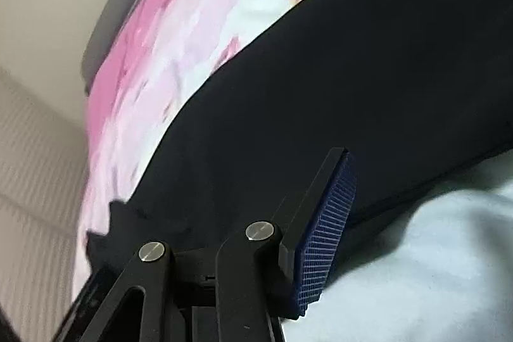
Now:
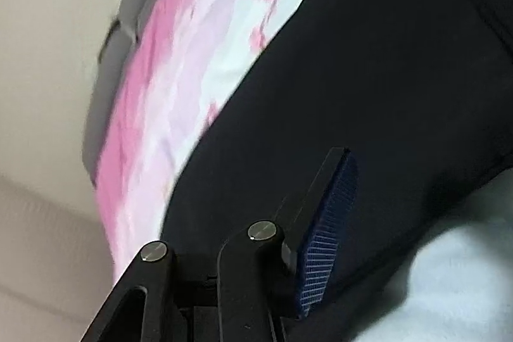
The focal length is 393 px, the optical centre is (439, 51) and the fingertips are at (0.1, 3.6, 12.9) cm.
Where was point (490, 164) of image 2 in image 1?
[503, 140]
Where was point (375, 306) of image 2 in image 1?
[367, 250]
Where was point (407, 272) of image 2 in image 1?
[404, 224]
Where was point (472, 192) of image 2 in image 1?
[481, 162]
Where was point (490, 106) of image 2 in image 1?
out of view
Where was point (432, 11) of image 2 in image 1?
out of view
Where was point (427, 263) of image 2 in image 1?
[424, 217]
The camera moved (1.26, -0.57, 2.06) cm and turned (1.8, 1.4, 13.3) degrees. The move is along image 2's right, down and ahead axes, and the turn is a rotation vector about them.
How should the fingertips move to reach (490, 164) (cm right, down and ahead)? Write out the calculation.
In image 1: (503, 140)
Lens distortion: small
With the camera's turn undone = (503, 140) rotated by (-1.8, -1.4, -13.3) degrees = (514, 136)
Disparity in y = 136 - 164 = -28 px
Pixels from centre = 136 - 51 = 85 px
Depth = (focal length * move down - pixels from centre * move ahead) / disparity = (393 * (-0.57) - 85 * 2.06) / (-28) = (-224.01 - 175.1) / (-28) = -399.11 / (-28) = 14.3 cm
Right of the camera = (x - centre x) * depth / focal length = (490 - 439) * 14.3 / 393 = 1.9 cm
Down from the camera = (y - centre y) * depth / focal length = (164 - 51) * 14.3 / 393 = 4.1 cm
Offset = (right, down, depth) - fingertips = (1.9, 4.1, 14.3) - (0.1, 3.6, 12.9) = (1.8, 0.5, 1.4) cm
Between the fingers? maybe
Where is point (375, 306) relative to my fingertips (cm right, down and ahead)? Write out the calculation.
In image 1: (367, 250)
Lens distortion: too large to triangulate
Depth by eye: about 14.3 cm
Right of the camera: about -2.8 cm
Down from the camera: about 11.1 cm
Offset = (right, down, depth) - fingertips = (-2.8, 11.1, 14.3) - (0.1, 3.6, 12.9) = (-2.9, 7.5, 1.4) cm
Between the fingers? no
